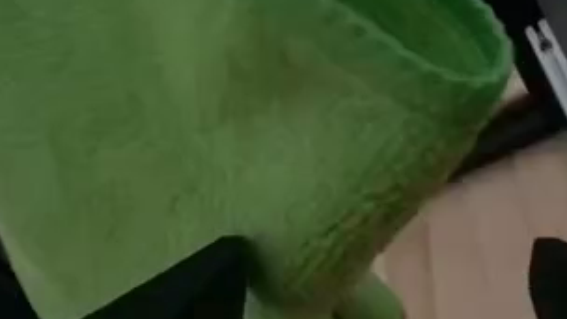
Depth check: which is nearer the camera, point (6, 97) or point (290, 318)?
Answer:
Point (290, 318) is in front.
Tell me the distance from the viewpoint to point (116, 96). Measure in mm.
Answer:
Around 133 millimeters.
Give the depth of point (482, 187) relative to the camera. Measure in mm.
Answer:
I'd estimate 556 millimeters.
